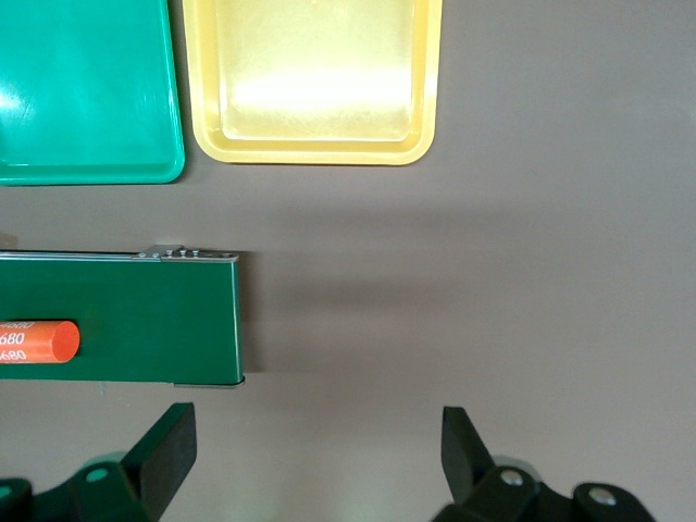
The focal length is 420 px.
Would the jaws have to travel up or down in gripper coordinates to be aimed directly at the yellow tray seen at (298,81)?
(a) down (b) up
b
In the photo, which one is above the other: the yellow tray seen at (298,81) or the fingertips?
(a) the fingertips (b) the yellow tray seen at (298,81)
b
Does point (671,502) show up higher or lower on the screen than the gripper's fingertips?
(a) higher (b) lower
b
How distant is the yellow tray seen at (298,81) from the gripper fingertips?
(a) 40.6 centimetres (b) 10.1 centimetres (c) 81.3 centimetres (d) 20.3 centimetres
a
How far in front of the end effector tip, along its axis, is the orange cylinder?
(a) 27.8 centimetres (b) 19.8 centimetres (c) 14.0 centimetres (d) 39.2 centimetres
a
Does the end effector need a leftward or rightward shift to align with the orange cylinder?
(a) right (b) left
b
